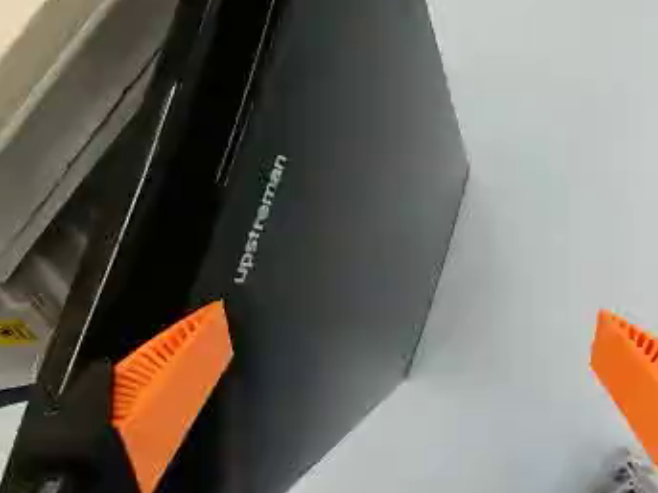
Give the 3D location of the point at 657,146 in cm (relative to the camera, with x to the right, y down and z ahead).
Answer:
(64.0, -19.5, 78.8)

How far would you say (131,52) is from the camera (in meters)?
0.368

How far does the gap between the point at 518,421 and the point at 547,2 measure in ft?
2.837

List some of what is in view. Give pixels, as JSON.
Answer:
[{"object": "fridge door", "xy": [350, 106]}]

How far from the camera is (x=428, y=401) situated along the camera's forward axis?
89.2cm

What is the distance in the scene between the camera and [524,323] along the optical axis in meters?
0.845

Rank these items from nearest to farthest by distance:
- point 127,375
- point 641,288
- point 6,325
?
point 127,375 → point 6,325 → point 641,288

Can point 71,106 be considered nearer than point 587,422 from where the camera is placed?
Yes

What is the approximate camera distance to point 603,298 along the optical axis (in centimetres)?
80.1

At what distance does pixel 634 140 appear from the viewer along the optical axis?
0.805m

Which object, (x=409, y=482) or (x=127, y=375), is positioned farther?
(x=409, y=482)

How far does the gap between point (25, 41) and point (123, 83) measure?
149 millimetres

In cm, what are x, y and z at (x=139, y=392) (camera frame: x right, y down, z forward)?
(-5.2, 4.0, 14.4)

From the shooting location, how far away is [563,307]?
824mm

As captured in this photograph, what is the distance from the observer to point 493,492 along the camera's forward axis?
83.4 centimetres

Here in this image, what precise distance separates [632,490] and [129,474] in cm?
82.6

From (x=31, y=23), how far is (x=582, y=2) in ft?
3.308

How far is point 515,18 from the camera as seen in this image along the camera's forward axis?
0.915 metres
